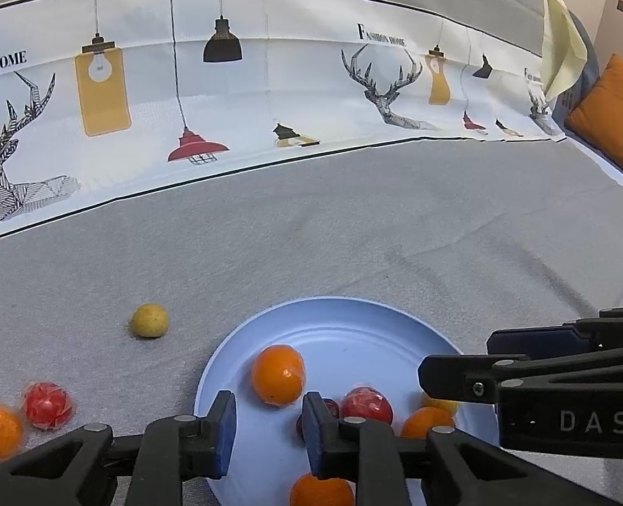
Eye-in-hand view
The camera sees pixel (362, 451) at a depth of 3 in.
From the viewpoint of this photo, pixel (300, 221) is 16 in away.
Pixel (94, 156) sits 17 in from the camera.
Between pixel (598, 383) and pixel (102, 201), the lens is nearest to pixel (598, 383).
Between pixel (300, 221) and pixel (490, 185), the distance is 14 in.
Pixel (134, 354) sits 10 in from the camera.
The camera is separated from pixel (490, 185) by 23 in.
